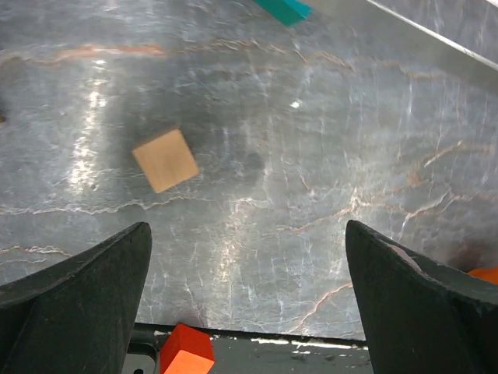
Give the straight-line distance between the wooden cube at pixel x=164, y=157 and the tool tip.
5.6cm
